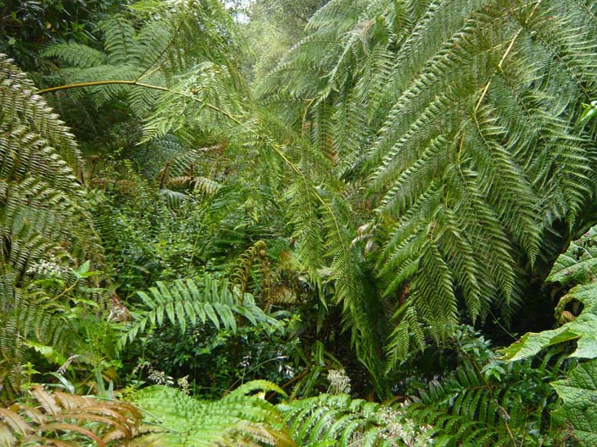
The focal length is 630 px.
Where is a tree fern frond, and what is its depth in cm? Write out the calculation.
Position in the image: (214, 423)
Endpoints: (145, 418), (285, 428)
Size in pixels = √((285 − 145)² + (428 − 418)²) = 140 px
Real size ≈ 43.4 cm
Distance = focal length × real size / size in pixels = 630 × 43.4 / 140 = 195.3 cm
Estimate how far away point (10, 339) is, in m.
1.90
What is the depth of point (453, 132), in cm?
243.8
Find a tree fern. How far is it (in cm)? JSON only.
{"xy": [505, 94], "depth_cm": 244.9}
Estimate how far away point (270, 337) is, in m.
2.88
